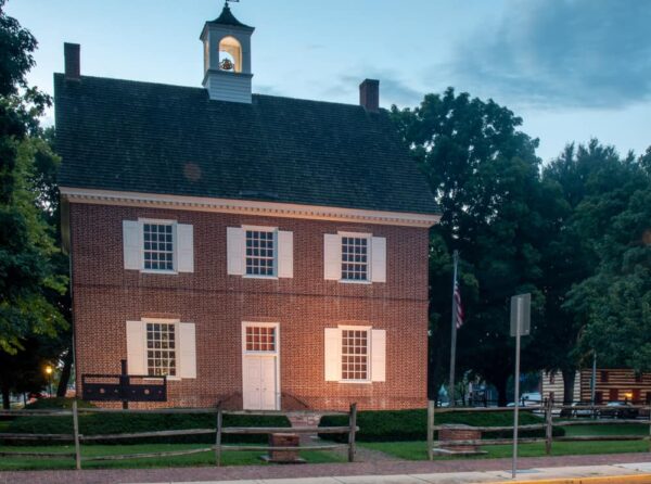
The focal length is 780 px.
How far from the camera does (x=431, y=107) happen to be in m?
41.3

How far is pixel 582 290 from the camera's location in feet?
112

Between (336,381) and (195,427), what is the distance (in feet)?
28.6

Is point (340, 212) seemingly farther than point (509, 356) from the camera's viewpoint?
No

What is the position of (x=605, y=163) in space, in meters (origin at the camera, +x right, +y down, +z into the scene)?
(13.93, -3.91, 38.62)

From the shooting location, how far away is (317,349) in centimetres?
2714

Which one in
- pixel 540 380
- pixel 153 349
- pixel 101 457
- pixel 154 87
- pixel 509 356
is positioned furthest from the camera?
pixel 540 380

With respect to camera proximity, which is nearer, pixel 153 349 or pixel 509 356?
pixel 153 349

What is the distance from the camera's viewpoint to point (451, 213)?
40.2 metres

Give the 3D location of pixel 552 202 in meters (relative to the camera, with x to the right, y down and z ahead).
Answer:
(11.48, -2.00, 39.28)

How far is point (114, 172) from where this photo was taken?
25.7m

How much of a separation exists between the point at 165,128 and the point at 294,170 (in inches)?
198

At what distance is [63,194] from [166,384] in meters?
6.88

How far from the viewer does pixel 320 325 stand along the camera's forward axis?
1072 inches

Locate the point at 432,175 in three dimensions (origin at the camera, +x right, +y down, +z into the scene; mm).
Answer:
(5437, -3395, 39562)

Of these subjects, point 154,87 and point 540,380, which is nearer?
point 154,87

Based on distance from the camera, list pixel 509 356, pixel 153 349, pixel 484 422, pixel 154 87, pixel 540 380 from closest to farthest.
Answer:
pixel 484 422 < pixel 153 349 < pixel 154 87 < pixel 509 356 < pixel 540 380

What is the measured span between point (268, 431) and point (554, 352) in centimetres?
2696

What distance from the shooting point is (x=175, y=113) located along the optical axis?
29.5 m

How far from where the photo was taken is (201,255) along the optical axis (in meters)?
26.2

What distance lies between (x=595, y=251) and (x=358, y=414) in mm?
19926

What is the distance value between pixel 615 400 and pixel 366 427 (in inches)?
1116

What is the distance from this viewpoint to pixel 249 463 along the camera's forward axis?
51.3 feet
